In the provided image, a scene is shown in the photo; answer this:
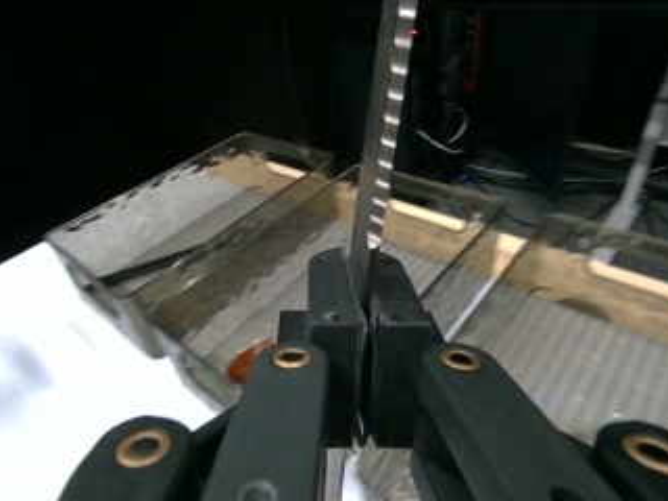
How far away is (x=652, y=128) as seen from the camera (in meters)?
1.371

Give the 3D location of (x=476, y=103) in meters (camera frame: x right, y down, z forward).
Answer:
(0.566, -0.587, 1.846)

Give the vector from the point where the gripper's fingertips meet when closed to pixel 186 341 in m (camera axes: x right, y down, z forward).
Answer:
(-0.125, 0.070, 0.261)

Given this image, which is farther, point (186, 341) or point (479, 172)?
point (479, 172)

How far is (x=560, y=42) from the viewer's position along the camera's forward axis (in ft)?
4.323

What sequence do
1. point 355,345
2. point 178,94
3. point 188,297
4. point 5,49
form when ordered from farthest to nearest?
point 178,94
point 5,49
point 188,297
point 355,345

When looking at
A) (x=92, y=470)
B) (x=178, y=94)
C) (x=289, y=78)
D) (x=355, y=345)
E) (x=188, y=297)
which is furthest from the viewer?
(x=289, y=78)

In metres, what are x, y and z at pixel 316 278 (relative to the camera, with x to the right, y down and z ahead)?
(-0.004, 0.006, 0.092)

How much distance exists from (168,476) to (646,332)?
39.9 centimetres

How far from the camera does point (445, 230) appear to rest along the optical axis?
0.432 meters

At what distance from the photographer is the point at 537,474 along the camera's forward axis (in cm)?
5.0

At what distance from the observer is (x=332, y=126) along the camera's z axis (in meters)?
1.511

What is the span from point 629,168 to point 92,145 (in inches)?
70.93

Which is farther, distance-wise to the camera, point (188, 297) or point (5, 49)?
point (5, 49)

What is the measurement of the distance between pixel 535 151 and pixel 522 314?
1.331m

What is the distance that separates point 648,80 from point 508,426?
2.017 meters

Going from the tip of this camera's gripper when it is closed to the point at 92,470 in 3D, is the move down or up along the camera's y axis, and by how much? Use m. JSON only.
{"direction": "down", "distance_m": 0.018}

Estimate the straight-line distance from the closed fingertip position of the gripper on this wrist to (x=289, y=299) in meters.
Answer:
0.314

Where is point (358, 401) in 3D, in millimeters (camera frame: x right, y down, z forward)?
(4, 26, 78)

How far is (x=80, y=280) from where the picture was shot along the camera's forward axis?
0.416 metres

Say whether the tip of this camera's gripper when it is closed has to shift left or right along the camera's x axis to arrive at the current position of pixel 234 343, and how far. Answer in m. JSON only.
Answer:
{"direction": "left", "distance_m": 0.087}

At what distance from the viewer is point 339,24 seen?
50.65 inches

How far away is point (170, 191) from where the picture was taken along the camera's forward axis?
505 mm

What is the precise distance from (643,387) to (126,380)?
1.264ft

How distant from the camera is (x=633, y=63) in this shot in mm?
1645

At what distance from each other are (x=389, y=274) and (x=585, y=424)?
0.923 feet

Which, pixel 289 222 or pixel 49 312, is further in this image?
pixel 49 312
